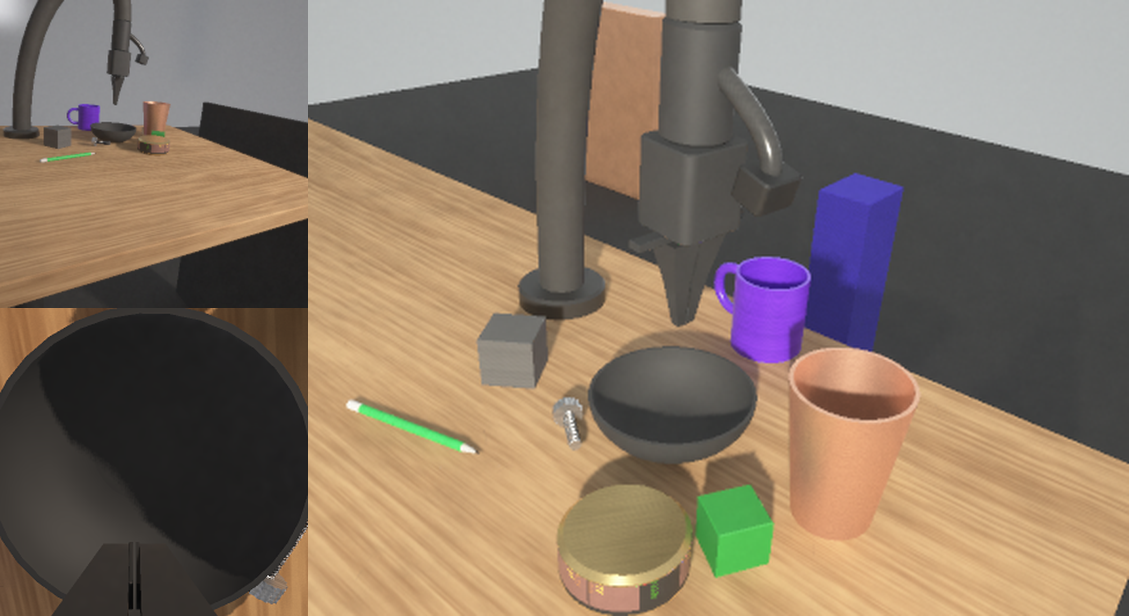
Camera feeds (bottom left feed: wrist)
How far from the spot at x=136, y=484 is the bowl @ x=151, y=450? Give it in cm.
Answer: ~2 centimetres
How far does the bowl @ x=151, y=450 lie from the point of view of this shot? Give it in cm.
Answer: ~23 centimetres
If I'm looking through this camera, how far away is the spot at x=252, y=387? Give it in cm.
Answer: ~20 centimetres
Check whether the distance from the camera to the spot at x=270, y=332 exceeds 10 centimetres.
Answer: yes
